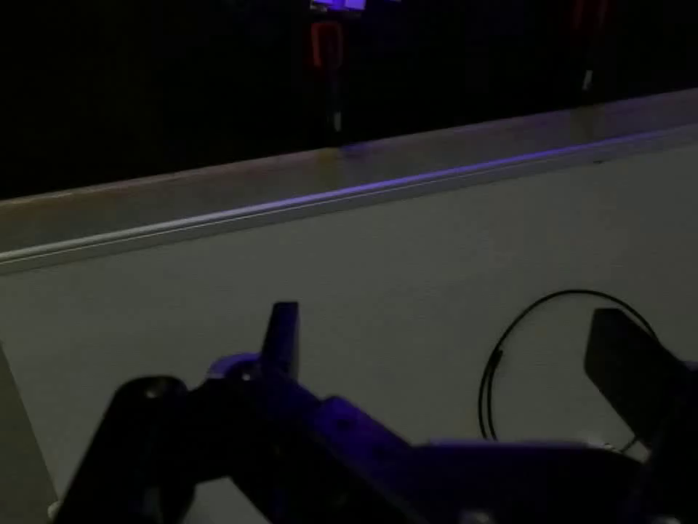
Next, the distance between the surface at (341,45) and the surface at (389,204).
Best guess: 15.3 centimetres.

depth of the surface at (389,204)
The depth is 52.5 centimetres.

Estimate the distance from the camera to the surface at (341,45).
Close to 48.7 centimetres.

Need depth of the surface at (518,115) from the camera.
It's roughly 53.4 centimetres from the lens.

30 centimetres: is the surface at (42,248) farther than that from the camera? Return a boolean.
true

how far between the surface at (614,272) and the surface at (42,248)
The distance is about 57.3 centimetres.

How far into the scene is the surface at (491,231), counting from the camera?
Its depth is about 54.2 centimetres.

